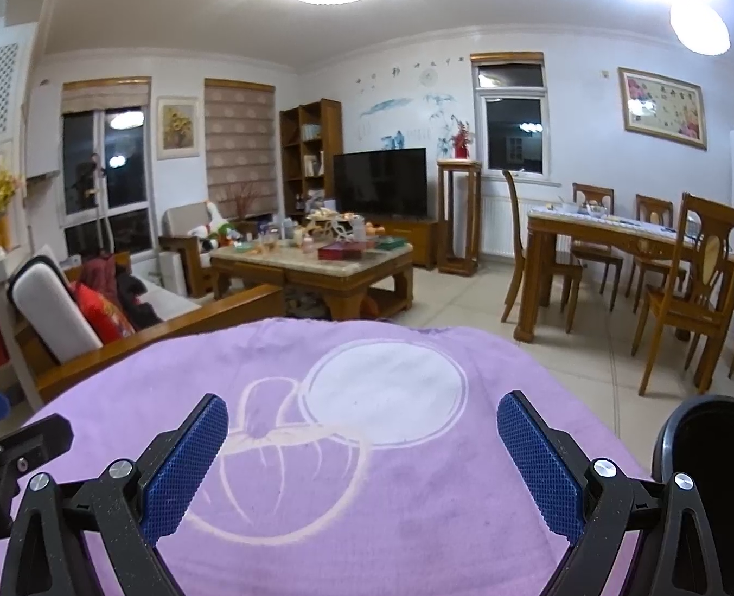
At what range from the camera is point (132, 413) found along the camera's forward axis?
23.8 cm

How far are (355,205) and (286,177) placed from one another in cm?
113.8

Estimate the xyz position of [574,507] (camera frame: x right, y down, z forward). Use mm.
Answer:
(50, 49, 58)

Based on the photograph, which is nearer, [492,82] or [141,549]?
[141,549]

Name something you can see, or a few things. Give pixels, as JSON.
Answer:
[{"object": "dark round bin", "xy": [732, 492]}]

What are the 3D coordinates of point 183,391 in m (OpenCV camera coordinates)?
(-0.178, 0.090, 0.283)

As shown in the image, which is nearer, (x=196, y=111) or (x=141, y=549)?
(x=141, y=549)

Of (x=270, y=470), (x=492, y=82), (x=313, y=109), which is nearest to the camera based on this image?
(x=270, y=470)

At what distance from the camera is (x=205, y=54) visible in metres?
2.822

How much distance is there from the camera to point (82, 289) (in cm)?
86.5

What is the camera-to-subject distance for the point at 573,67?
7.346 ft

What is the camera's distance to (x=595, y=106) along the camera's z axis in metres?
2.268

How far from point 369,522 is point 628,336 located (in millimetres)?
2431

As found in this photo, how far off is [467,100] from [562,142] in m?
1.063

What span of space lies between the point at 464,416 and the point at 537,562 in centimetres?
13.4

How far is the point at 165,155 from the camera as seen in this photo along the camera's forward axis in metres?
2.819

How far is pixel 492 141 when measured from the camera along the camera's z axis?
3.079 meters

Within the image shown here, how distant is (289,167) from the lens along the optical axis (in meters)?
4.095
